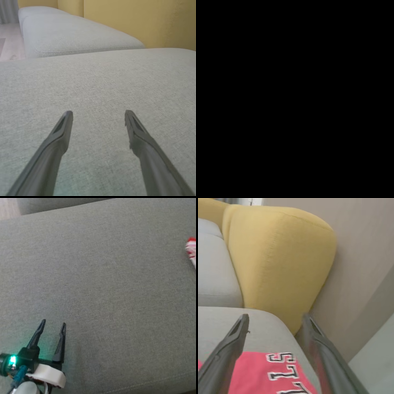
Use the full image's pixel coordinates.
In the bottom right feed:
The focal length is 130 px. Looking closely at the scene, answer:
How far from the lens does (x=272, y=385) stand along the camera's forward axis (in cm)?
18.2

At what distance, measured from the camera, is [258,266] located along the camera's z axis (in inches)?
18.65

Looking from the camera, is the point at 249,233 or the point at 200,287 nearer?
the point at 200,287

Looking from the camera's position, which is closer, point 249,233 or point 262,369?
point 262,369

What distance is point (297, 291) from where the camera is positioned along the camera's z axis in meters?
0.57

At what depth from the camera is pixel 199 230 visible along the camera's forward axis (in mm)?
1167

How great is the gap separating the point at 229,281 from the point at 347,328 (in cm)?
53.1

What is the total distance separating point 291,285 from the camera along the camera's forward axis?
1.769 ft

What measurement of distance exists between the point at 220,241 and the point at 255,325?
1.06m

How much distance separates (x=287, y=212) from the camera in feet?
1.42

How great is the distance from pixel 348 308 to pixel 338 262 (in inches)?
7.46

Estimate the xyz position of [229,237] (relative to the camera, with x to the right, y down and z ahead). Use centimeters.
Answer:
(-64.1, -57.6, 125.1)

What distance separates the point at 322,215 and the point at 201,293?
602 millimetres

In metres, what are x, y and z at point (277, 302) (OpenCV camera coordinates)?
(-0.076, 0.025, 0.543)

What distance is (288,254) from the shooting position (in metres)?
0.47

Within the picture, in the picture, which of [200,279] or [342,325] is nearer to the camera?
[200,279]

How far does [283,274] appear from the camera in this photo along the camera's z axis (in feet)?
1.62

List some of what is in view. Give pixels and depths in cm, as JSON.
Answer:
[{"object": "yellow backrest cushion", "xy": [276, 260], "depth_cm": 45.8}, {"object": "beige wall", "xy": [371, 252], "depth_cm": 48.7}, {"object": "garment", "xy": [262, 372], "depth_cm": 19.2}]
